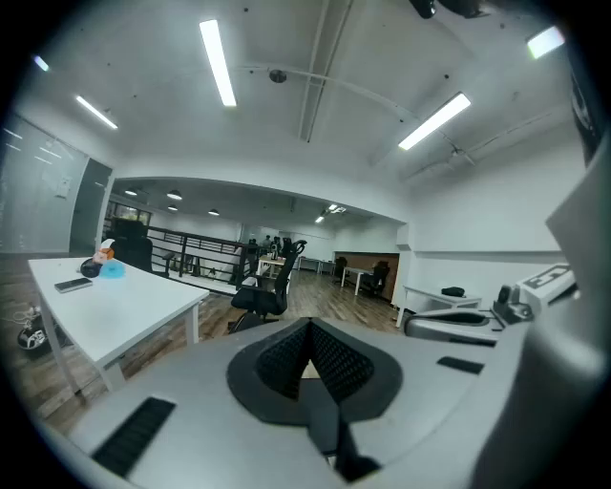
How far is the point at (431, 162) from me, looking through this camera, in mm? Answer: Roughly 2186 millimetres.
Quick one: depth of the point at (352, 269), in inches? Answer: Roughly 183.1 inches.
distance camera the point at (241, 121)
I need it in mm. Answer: Roughly 2481 millimetres.
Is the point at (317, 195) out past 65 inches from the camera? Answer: Yes.
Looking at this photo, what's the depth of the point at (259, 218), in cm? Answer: Roughly 503.6 centimetres.
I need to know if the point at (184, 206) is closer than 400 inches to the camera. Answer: Yes.
